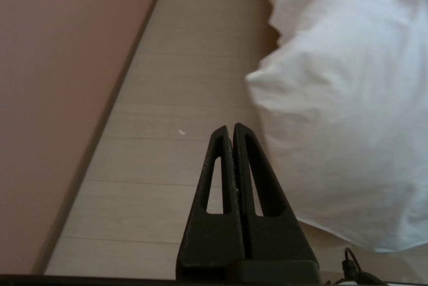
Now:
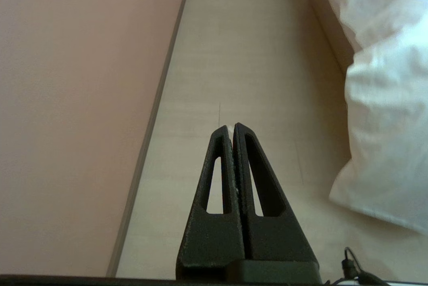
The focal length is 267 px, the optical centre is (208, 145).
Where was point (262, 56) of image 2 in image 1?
[226, 58]
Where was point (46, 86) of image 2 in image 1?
out of view
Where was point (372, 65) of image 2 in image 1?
[270, 71]
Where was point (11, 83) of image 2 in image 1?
out of view
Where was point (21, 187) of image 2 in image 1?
out of view
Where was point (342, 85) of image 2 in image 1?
hidden
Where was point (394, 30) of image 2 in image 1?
[292, 36]
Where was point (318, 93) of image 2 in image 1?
hidden
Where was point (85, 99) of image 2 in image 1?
out of view
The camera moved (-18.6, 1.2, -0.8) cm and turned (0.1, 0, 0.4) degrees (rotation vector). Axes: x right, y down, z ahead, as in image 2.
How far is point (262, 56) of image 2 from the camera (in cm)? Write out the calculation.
Match in image 1: (226, 58)
Lens distortion: small
Without the rotation = (226, 58) rotated by (-0.1, 0, -0.4) degrees = (225, 58)
Parallax in x = 225 - 262 = -37 px
Pixels from centre = 225 - 208 = 17 px
Depth = (focal length × move right - pixels from centre × move ahead) / parallax = (267 × (-18.6) - 17 × (-0.8)) / (-37) = (-4966.2 - (-13.6)) / (-37) = -4952.6 / (-37) = 133.9 cm
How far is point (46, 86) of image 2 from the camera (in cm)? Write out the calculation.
Match in image 1: out of view, so can't triangulate
Depth ≈ 41.3 cm
